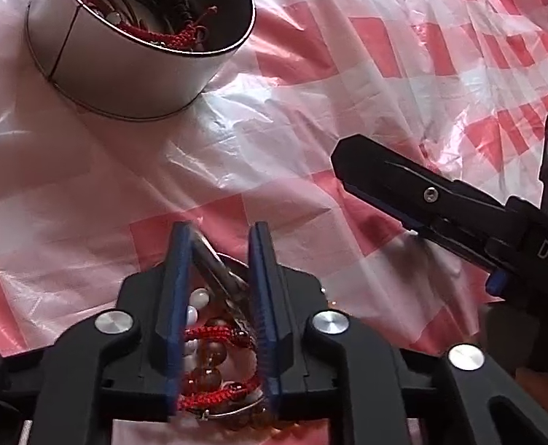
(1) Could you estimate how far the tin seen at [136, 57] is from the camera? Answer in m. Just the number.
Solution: 0.153
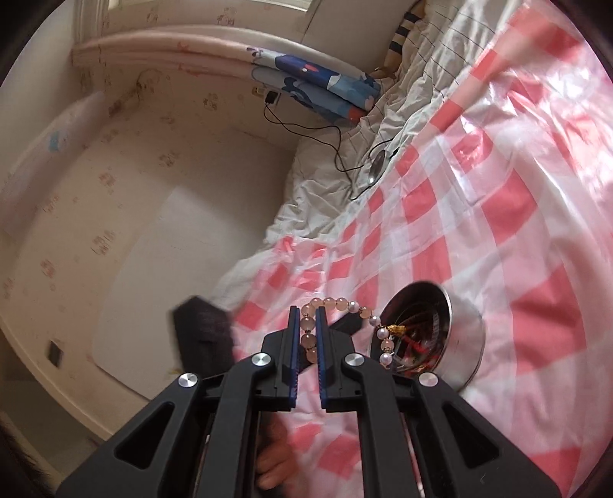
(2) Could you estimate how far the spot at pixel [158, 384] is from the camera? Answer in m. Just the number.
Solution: 0.610
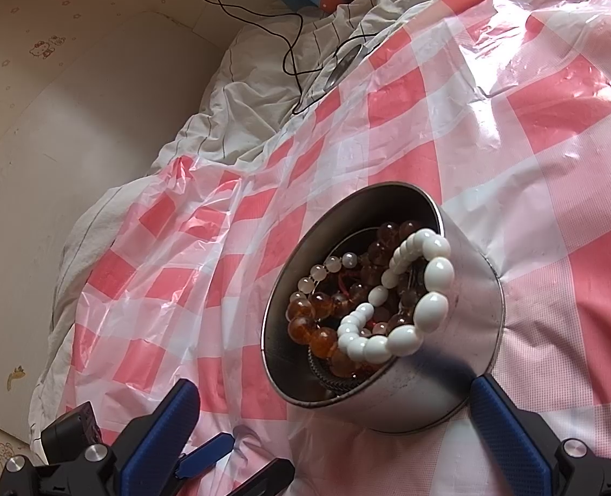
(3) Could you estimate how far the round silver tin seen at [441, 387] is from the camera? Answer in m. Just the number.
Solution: 0.090
